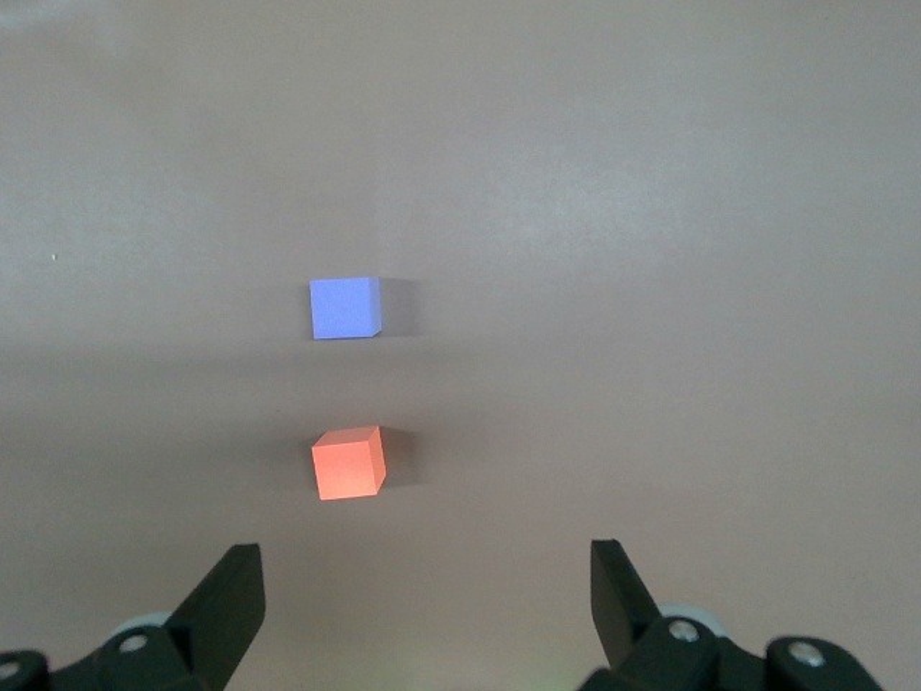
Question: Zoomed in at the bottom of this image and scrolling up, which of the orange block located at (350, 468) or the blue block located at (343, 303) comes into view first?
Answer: the orange block

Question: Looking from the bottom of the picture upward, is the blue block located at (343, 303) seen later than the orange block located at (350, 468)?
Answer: yes

